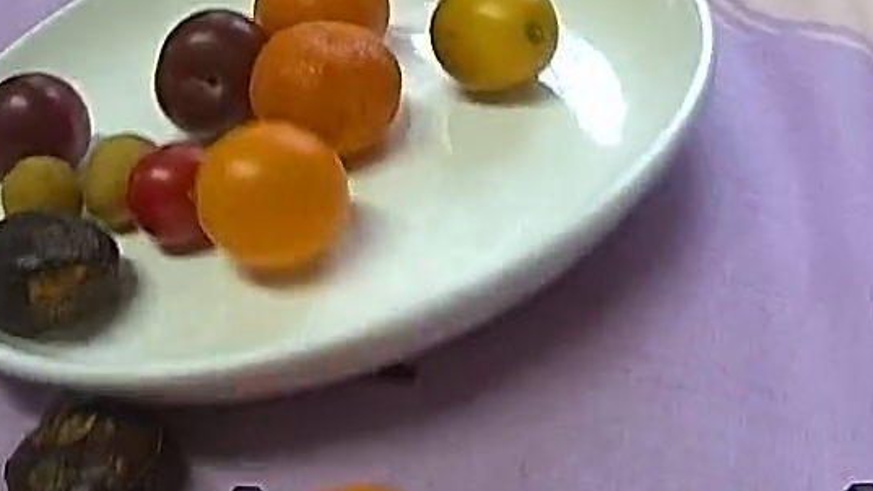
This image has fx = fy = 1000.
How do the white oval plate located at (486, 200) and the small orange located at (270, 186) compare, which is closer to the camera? The small orange
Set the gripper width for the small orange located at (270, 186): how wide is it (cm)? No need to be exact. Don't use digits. Four centimetres
